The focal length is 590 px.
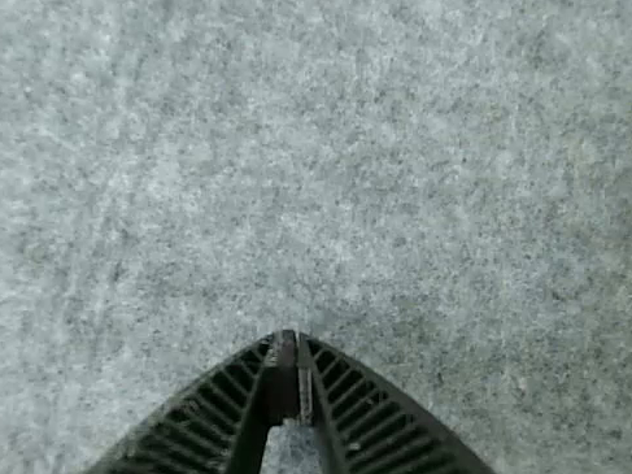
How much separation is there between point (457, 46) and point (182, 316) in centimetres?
8.9

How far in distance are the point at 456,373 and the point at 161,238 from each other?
74mm

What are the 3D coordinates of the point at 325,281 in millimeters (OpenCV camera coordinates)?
(2, 10, 134)

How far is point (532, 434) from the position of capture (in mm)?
129

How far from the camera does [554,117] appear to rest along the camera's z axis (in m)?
0.14

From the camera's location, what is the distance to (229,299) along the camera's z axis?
5.32 inches

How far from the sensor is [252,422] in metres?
0.10

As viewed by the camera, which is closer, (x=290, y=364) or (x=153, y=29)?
(x=290, y=364)

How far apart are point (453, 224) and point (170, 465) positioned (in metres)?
0.08

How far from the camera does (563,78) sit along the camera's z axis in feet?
0.45

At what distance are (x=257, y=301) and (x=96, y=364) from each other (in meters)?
0.04

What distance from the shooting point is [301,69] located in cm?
14.0

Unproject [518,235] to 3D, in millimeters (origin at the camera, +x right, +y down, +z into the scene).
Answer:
(46, 0, 134)

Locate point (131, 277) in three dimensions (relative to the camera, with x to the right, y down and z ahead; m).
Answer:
(-0.043, 0.009, 0.137)

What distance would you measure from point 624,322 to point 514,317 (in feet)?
0.08

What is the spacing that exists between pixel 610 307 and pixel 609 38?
0.202ft

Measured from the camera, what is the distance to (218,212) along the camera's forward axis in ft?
0.45

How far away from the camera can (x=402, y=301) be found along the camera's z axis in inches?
5.24

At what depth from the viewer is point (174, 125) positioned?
14.0 cm
